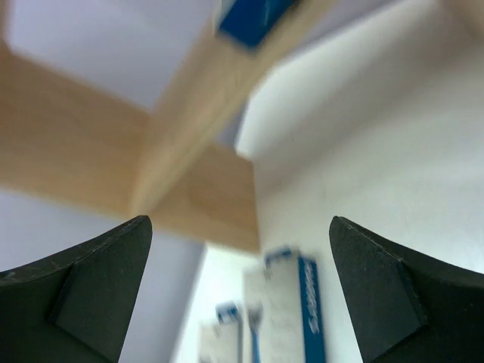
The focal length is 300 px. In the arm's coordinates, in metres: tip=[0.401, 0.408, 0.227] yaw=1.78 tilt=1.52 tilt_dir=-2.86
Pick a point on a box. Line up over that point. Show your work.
Box: at (283, 324)
Where the gripper would land: (442, 288)
Offset right in the picture ~ -0.163 m
Offset up in the picture ~ -0.009 m
Picture right, in the arm's axes = (cos(yaw), sin(yaw)) = (cos(1.78), sin(1.78)) = (-0.208, 0.978)
Picture up, in the arm's axes = (-sin(yaw), cos(yaw)) = (-0.978, -0.208)
Move = offset right * picture right + offset up * picture up = -0.163 * (-0.208, 0.978) + (-0.009) * (-0.978, -0.208) = (0.043, -0.158) m
Target = tip + move = (0.401, 0.408) + (0.043, -0.158) = (0.444, 0.250) m
Length of the move = sqrt(0.043**2 + (-0.158)**2) = 0.164 m
Lined up before moving (within 0.02 m)? 0.164 >= 0.02, so no
